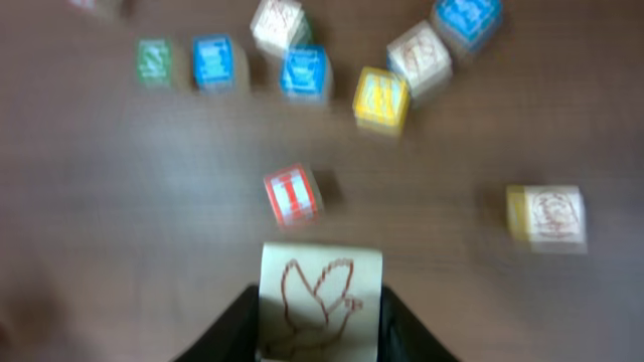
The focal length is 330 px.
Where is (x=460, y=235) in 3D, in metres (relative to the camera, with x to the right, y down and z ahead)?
(0.102, 0.040, 0.234)

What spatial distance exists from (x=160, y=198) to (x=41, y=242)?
5.14 inches

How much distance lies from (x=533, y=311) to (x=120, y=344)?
33.0cm

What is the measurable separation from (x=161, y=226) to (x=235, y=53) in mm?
157

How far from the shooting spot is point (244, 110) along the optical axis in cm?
26.8

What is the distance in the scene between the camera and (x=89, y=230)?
29.1cm

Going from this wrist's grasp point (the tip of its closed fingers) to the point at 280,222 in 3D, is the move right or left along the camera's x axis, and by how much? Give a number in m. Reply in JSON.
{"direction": "left", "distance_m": 0.030}

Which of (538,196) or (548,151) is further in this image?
(548,151)

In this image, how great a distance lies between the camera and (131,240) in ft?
0.93

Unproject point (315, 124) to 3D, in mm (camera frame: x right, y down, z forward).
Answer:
(-3, -44, 256)

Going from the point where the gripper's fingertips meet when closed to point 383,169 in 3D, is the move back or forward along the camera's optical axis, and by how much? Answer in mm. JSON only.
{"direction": "forward", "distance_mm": 151}

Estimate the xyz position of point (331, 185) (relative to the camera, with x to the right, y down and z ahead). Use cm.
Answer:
(1.0, 0.4, 25.2)

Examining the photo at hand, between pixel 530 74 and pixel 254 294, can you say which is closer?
pixel 254 294

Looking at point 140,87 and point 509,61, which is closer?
point 509,61

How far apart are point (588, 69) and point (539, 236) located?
124mm

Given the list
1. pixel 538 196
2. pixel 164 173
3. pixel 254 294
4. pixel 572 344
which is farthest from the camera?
pixel 164 173

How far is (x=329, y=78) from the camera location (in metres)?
0.24

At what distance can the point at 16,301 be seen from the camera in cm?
30.3

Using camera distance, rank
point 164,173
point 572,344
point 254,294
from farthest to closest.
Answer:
point 164,173 > point 572,344 > point 254,294

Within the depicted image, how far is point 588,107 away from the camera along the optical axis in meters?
0.22

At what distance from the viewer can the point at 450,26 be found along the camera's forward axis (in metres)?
0.21

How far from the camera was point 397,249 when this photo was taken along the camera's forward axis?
0.24 meters

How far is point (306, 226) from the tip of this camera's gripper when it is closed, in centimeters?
16.0

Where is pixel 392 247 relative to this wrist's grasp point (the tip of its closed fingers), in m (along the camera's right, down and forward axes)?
(0.055, 0.016, 0.147)

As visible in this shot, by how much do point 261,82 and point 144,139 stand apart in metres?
0.12

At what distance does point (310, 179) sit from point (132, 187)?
0.542 feet

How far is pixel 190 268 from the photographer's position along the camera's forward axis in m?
0.27
